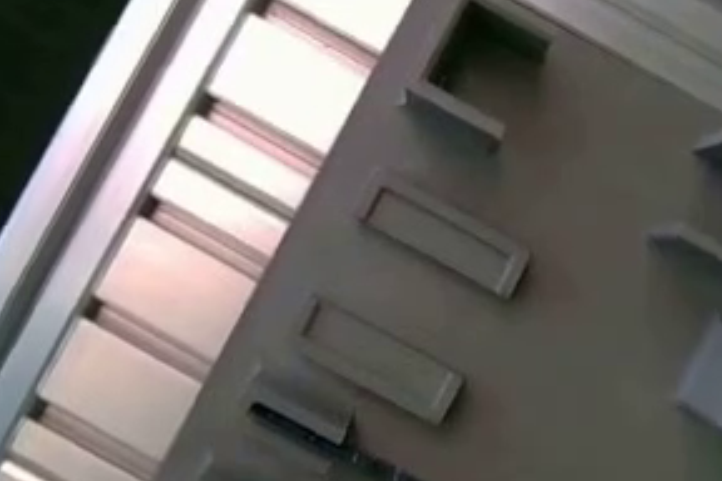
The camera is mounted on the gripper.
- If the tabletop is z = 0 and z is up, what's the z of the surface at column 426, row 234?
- 0.6 inches
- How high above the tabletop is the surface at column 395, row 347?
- 0.6 inches
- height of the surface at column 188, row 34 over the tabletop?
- 0.0 inches
